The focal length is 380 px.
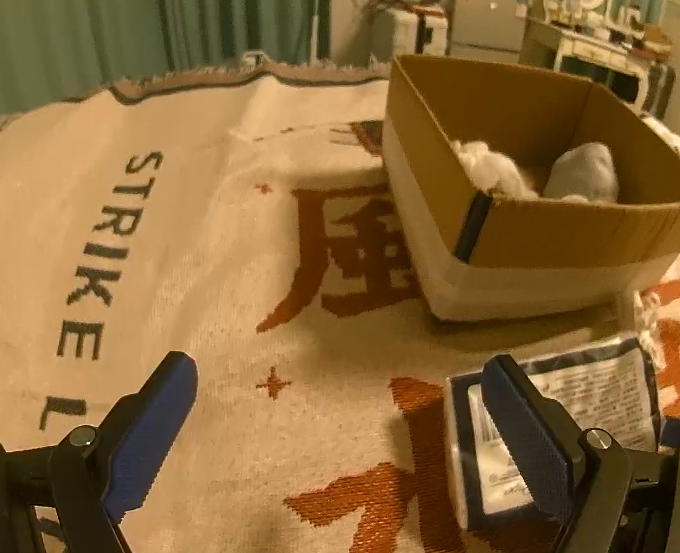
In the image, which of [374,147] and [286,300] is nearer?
[286,300]

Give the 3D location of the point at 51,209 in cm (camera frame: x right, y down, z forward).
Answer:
(-27.2, -5.9, 28.1)

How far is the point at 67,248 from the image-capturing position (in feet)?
0.860

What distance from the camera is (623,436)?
5.17 inches

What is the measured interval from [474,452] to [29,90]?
1225 mm

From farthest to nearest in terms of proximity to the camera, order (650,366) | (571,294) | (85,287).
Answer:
(85,287) > (571,294) > (650,366)

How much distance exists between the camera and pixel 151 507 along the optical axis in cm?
15.9

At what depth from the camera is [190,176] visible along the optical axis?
0.320 metres

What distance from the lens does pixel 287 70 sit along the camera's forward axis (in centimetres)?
46.1

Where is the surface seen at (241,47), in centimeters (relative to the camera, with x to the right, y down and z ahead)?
(-53.4, -122.6, 174.8)

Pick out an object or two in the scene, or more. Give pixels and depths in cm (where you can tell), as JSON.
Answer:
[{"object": "cream blanket", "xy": [123, 240], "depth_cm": 27.7}, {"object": "box", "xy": [575, 234], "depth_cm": 16.1}, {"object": "tissue pack", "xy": [575, 407]}]

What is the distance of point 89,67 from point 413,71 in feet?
4.280

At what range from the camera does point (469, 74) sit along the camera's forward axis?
0.271m

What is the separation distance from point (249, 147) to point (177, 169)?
7.2 cm

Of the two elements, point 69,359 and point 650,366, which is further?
point 69,359

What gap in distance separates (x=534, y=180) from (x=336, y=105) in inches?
9.20

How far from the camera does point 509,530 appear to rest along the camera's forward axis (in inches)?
5.78

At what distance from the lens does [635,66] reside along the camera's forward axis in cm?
141.5
